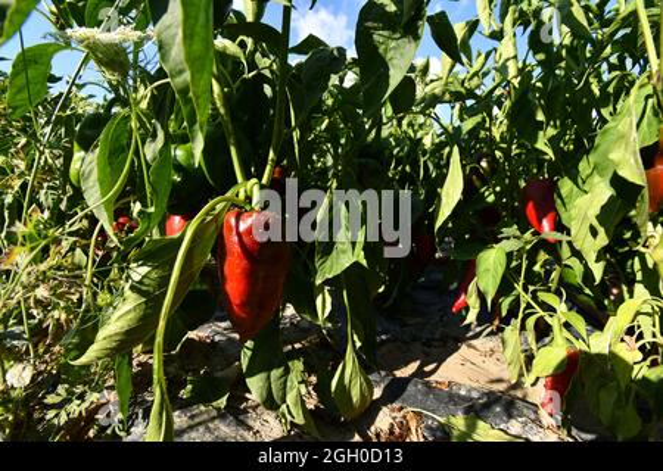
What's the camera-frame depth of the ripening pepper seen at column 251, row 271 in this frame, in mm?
726 millimeters.
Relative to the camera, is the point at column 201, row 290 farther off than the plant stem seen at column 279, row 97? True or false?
True.
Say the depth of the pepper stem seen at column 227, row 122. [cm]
74.1 centimeters.
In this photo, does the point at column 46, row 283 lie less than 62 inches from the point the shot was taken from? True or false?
True.
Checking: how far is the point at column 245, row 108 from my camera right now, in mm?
833 millimeters.
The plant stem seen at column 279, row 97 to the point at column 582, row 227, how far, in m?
0.322 meters.
